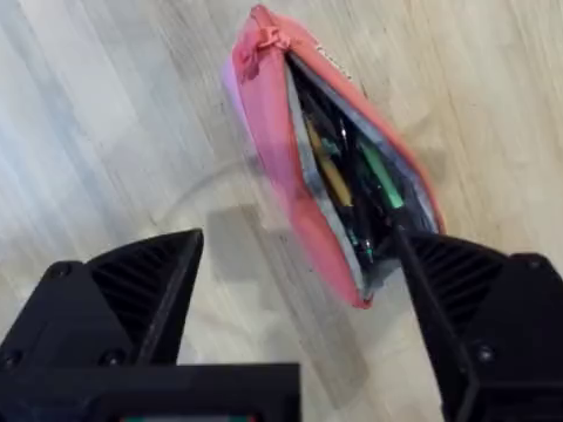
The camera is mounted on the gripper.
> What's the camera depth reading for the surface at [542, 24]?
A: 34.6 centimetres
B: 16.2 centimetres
A
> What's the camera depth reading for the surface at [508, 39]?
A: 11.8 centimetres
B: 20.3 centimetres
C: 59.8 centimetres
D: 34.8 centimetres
D
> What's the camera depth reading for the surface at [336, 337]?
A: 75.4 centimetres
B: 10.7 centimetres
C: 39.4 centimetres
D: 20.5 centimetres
C
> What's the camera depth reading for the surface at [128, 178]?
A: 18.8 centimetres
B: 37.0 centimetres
B
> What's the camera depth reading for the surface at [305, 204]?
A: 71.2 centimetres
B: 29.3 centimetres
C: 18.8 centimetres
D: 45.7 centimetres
B
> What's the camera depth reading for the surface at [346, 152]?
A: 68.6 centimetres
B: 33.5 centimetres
B
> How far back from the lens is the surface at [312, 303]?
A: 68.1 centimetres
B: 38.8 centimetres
B
